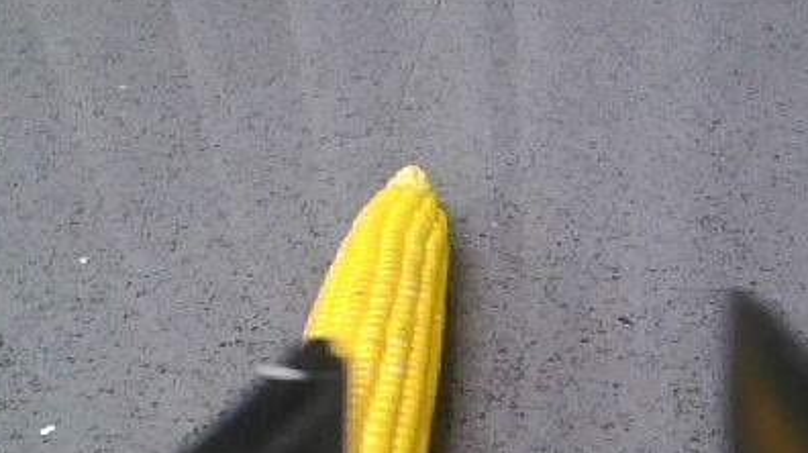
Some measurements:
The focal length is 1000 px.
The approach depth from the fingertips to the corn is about 176 millimetres.
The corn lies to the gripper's left.
